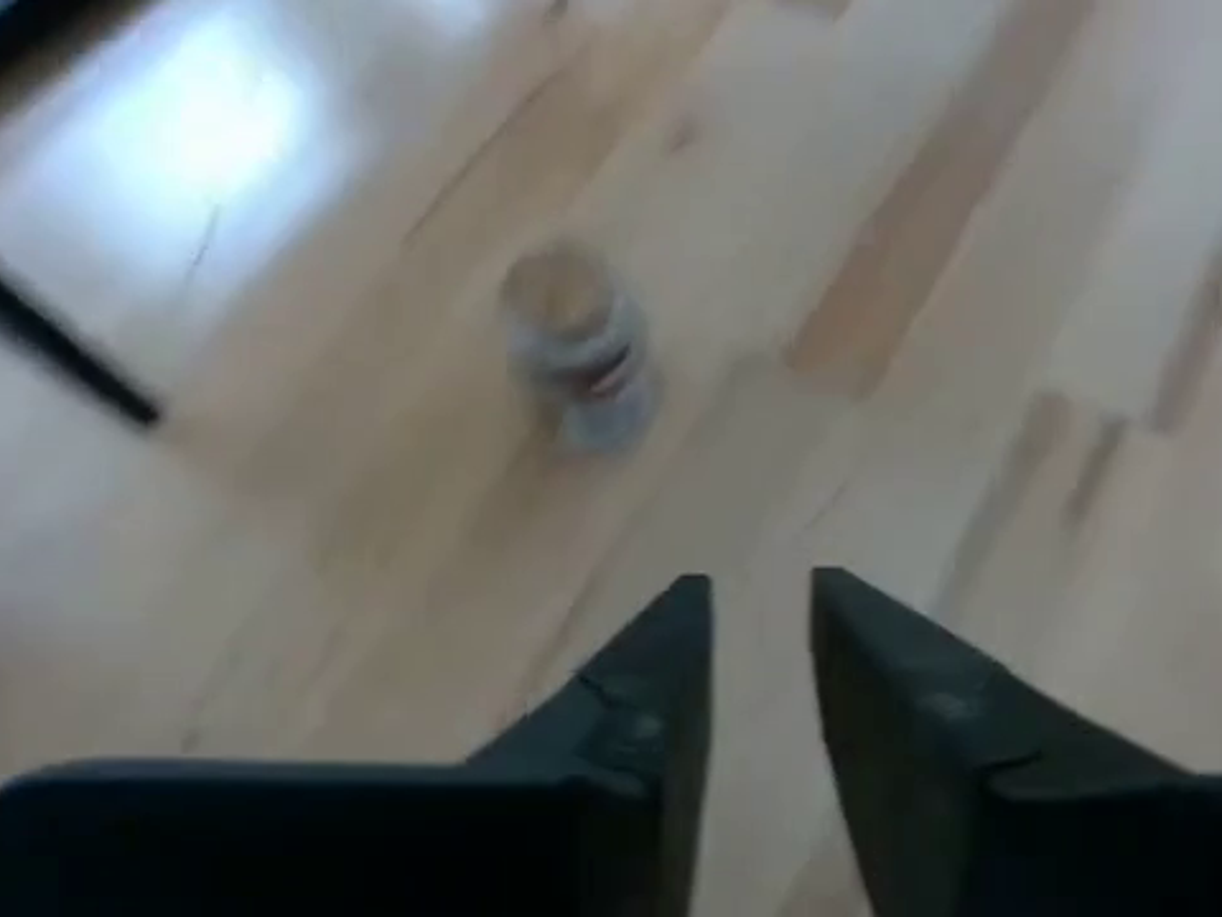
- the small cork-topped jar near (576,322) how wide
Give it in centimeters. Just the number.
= 3.7
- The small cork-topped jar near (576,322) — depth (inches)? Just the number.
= 8.5
